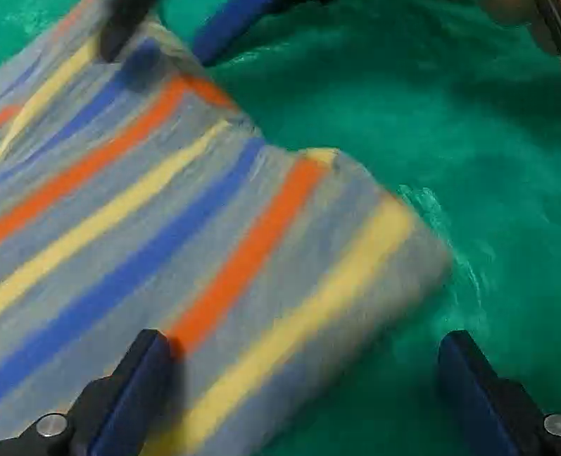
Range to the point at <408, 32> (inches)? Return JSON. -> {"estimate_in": 7.7}
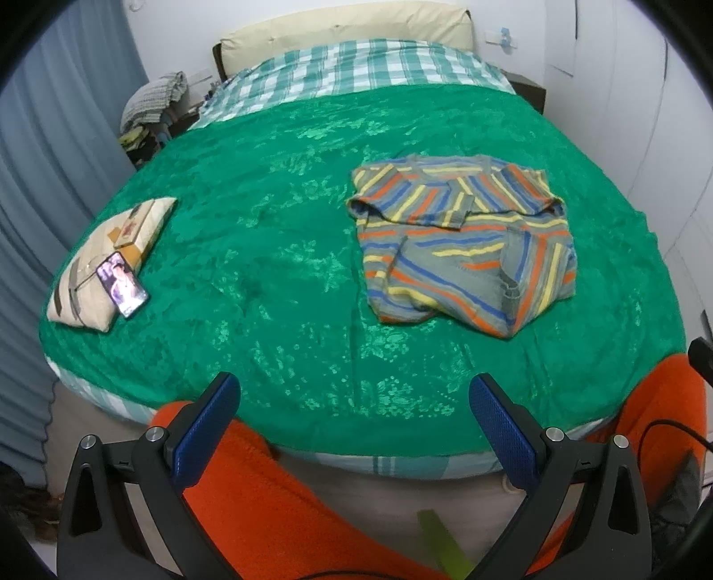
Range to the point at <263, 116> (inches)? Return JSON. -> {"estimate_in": 37.0}
